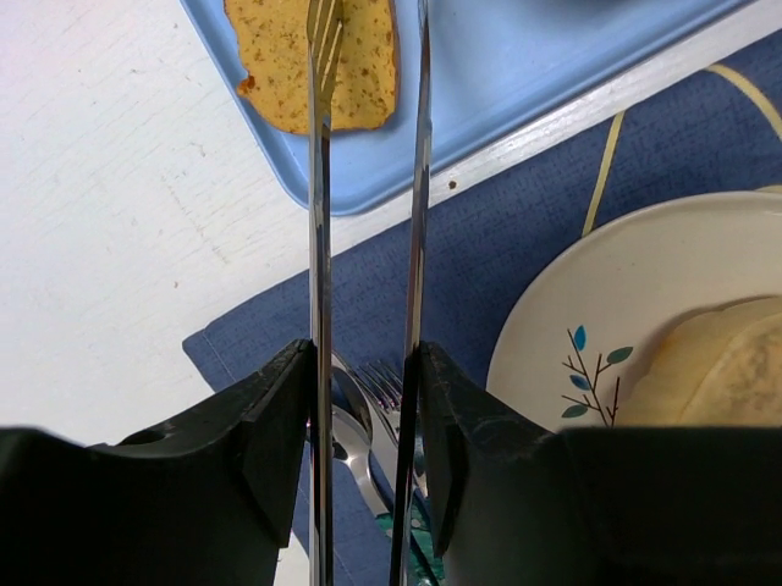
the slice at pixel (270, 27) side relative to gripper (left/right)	left
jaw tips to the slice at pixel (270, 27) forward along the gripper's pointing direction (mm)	153
